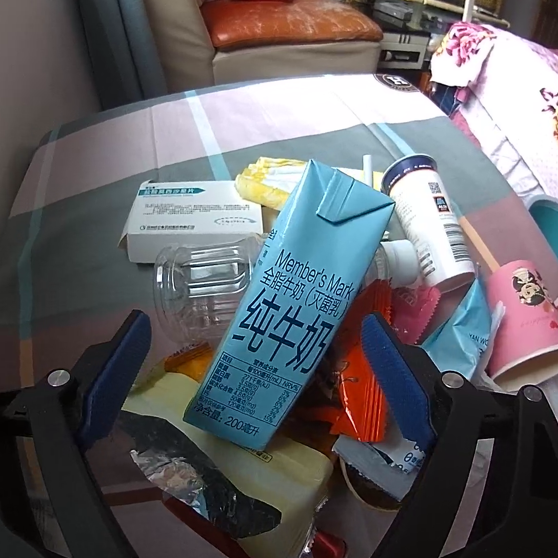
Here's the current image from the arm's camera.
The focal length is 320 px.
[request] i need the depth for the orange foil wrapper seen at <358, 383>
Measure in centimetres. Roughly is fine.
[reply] The orange foil wrapper seen at <358, 383> sits about 11 cm away.
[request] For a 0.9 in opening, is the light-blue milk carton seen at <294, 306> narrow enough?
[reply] No
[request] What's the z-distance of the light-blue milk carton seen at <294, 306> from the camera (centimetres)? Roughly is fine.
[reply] It's roughly 11 cm from the lens.
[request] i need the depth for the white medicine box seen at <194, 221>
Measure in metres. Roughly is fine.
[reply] The depth is 0.24 m.
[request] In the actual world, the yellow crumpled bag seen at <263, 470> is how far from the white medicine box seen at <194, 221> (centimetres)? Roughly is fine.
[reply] Approximately 18 cm.
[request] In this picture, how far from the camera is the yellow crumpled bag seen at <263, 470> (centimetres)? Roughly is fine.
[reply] Depth: 11 cm.
